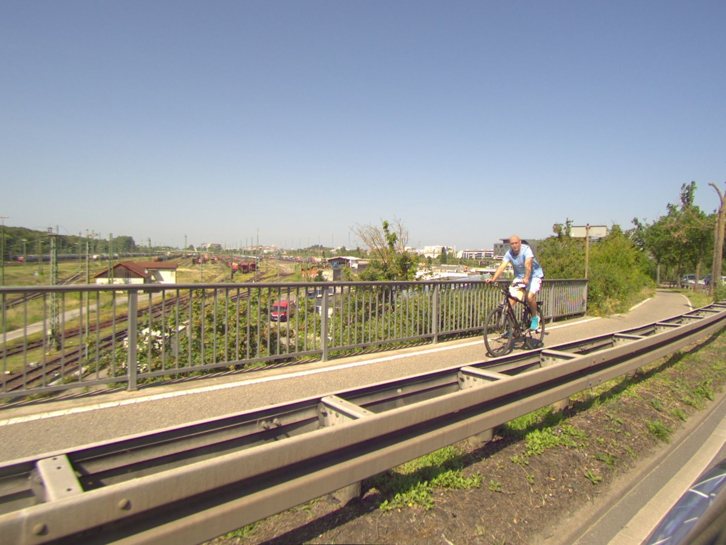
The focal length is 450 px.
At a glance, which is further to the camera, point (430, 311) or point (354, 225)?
point (354, 225)

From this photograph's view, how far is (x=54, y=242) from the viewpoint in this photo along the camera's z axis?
41.0m

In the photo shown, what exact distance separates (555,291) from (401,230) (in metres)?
6.46

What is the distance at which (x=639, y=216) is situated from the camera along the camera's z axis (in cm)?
5798

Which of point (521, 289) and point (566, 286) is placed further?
point (566, 286)

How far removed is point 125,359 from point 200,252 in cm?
3766

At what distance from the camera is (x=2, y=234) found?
50106mm

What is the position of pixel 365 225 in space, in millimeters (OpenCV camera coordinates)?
(91, -1723, 16914)

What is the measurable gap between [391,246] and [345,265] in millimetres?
1684

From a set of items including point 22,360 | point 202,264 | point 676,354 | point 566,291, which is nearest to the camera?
point 676,354

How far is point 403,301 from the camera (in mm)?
8144

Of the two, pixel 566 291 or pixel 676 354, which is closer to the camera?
pixel 676 354

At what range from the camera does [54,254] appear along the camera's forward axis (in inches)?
1618

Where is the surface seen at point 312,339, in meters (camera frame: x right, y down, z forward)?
(-1.26, 1.63, 11.26)

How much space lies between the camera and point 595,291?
13.4 m

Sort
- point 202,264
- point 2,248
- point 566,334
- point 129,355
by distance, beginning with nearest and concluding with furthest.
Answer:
point 566,334 < point 129,355 < point 2,248 < point 202,264

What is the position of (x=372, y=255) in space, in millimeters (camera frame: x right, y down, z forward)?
(327, -589, 15590)

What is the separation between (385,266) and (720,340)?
8925mm

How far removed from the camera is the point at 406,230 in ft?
48.4

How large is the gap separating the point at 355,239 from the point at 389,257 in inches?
73.4

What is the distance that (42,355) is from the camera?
38.9 meters

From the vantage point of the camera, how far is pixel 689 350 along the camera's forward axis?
7503 millimetres

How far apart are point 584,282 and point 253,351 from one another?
105 feet
